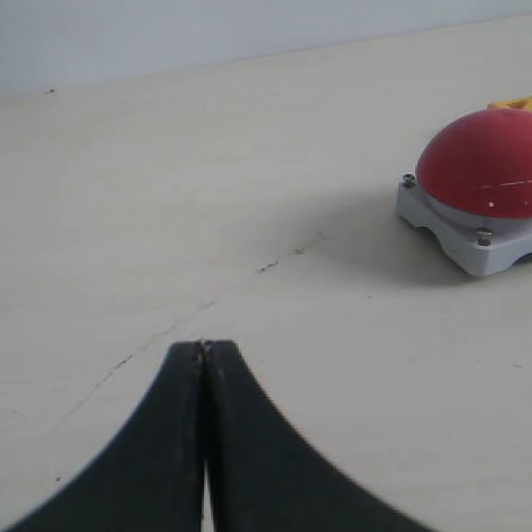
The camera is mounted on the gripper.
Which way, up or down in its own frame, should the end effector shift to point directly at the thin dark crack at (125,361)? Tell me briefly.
The gripper should go down.
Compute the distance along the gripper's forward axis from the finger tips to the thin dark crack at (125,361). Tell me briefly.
18.2 centimetres.
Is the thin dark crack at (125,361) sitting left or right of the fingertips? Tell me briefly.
Left, I think.
